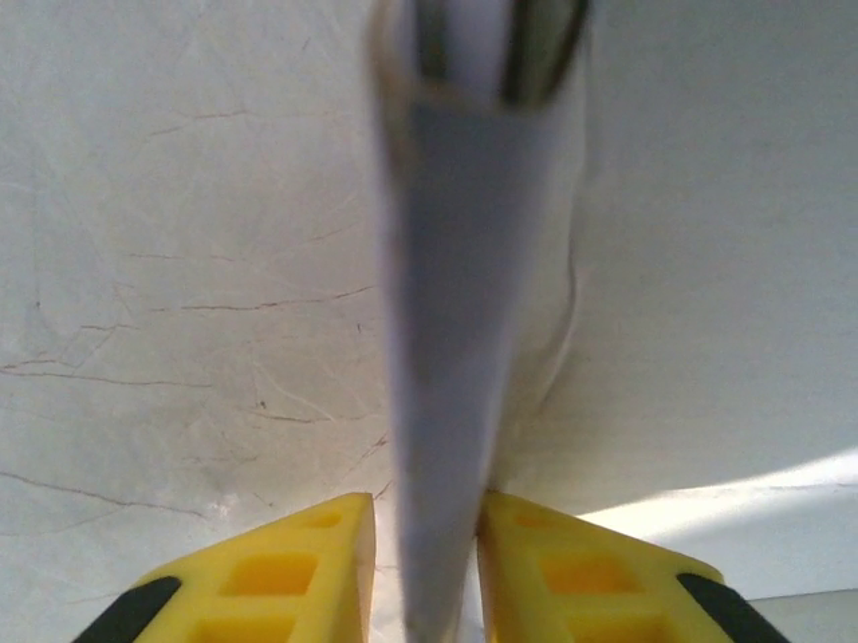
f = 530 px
<question>Which way should you move, and how far in each direction, so you point directly at the box @ (x=443, y=335)? Measure in centimeters. Reply in plain English.</question>
<answer>The sideways and vertical offset from the gripper's axis to the box @ (x=443, y=335) is 0.4 centimeters to the right and 2.5 centimeters up.</answer>
<question>Would the box @ (x=443, y=335) remain out ahead of the end effector after it moves 4.5 centimeters forward?</question>
<answer>No</answer>
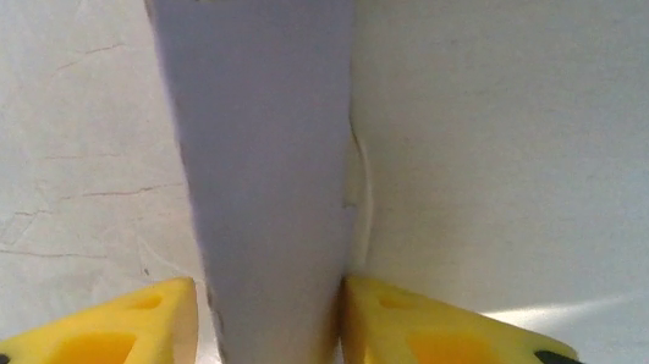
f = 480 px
<question>Which way should you move, and how far in each direction, so you point directly at the paper box @ (x=516, y=110)? Measure in centimeters. Reply in plain English.</question>
<answer>The sideways and vertical offset from the gripper's axis to the paper box @ (x=516, y=110) is 5.6 centimeters to the right and 2.8 centimeters up.</answer>
<question>Would the paper box @ (x=516, y=110) remain out ahead of the end effector after it moves 7.4 centimeters forward?</question>
<answer>No</answer>
